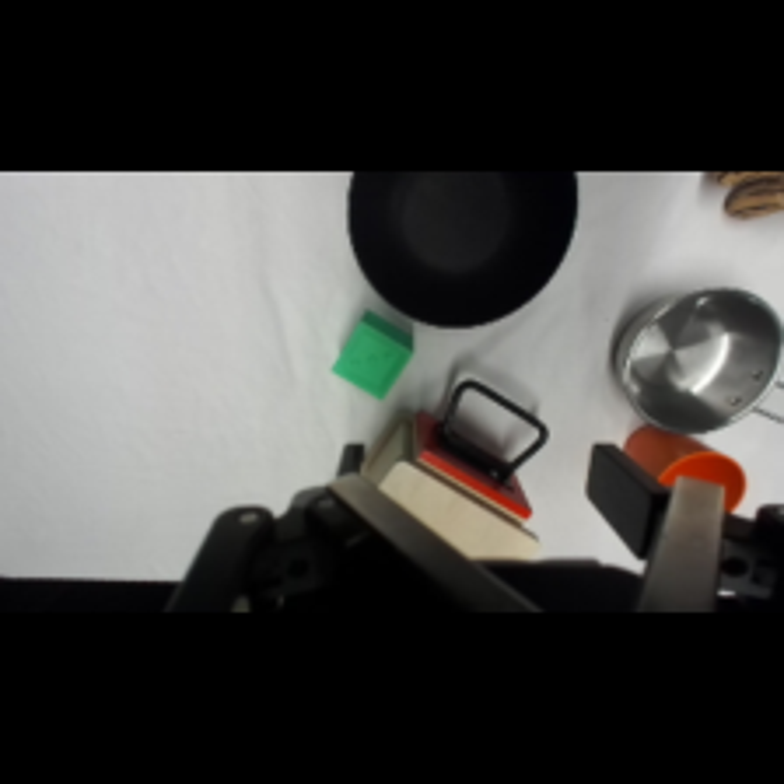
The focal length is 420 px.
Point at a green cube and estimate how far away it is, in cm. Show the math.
Pixel: (376, 355)
Edges: (352, 343), (400, 370)
Size in pixels = sqrt((400 - 352)**2 + (370 - 343)**2) = 55 px
Physical size ~ 5.1 cm
Distance = focal length * physical size / size in pixels = 420 * 5.1 / 55 = 38.9 cm
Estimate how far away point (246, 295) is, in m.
0.420
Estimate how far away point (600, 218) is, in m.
0.386
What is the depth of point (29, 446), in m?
0.488
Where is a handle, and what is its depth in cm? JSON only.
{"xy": [502, 470], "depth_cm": 40.7}
